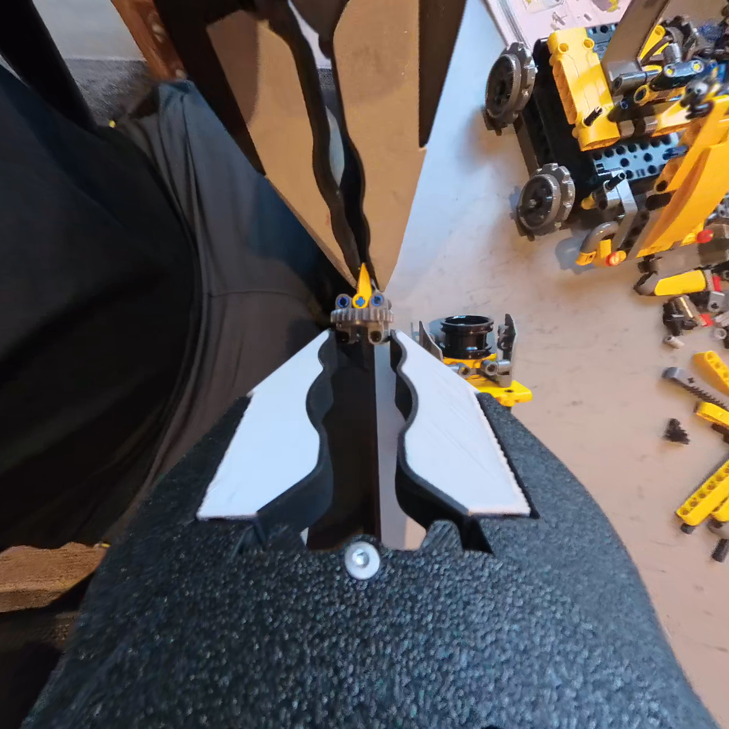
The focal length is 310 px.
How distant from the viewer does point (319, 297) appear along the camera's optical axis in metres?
0.314

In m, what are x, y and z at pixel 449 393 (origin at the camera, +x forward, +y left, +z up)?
(0.096, -0.027, -0.009)

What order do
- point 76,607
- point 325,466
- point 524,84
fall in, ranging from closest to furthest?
point 325,466 < point 524,84 < point 76,607

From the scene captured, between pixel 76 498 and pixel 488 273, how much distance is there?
0.347 meters

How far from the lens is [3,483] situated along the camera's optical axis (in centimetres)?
17.4

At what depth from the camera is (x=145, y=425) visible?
23.5cm

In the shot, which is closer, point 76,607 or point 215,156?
point 76,607

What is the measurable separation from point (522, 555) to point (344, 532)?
8.74 inches

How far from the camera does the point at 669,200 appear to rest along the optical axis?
167 mm

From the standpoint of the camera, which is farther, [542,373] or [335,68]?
[542,373]

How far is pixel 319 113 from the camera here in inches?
4.21

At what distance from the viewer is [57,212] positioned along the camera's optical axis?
0.164 metres

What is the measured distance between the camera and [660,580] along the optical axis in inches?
7.74

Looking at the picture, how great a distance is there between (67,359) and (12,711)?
0.230 m

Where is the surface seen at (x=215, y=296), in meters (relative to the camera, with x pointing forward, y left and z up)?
(0.282, 0.138, 0.063)

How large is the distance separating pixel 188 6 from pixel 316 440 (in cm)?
13.2

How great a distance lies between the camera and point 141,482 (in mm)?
251
